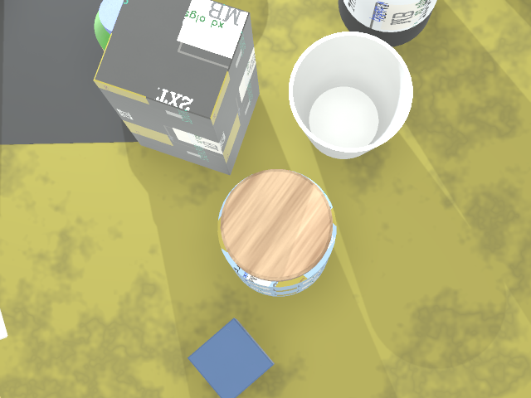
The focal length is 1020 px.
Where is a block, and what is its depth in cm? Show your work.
Position in the image: (231, 360)
Edge pixels: (210, 337), (250, 384)
Apparent size = sqrt((250 - 210)^2 + (384 - 337)^2) = 62 px
Real size ≈ 4.4 cm
Distance = focal length * real size / apparent size = 1020 * 4.4 / 62 = 72.4 cm
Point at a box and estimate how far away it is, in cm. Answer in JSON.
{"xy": [182, 77], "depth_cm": 61.4}
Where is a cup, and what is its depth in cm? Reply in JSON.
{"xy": [350, 94], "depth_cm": 81.1}
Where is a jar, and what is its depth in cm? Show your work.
Position in the image: (277, 231)
Edge pixels: (220, 209), (330, 253)
Apparent size = sqrt((330 - 220)^2 + (253 - 209)^2) = 118 px
Real size ≈ 7.8 cm
Distance = focal length * real size / apparent size = 1020 * 7.8 / 118 = 67.4 cm
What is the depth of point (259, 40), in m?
0.82
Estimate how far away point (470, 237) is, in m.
0.80
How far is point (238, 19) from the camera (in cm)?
61.9
